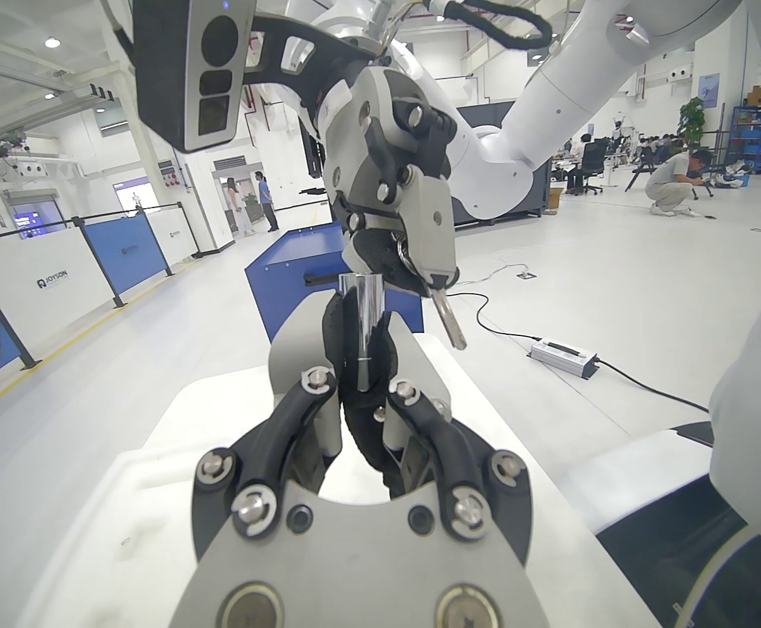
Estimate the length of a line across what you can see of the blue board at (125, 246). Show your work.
Physical size ≈ 90.6 cm
Endpoints: (113, 220), (142, 281)
Size in the image = √((142 - 113)² + (281 - 220)²) = 68 px
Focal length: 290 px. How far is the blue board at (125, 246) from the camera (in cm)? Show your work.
Depth = focal length · physical size / size in the image = 290 · 90.6 / 68 = 386.4 cm
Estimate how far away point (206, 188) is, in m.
5.685
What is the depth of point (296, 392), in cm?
8.2
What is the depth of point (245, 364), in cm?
185.2
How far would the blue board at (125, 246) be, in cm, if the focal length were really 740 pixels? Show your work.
Depth = focal length · physical size / size in the image = 740 · 90.6 / 68 = 985.9 cm
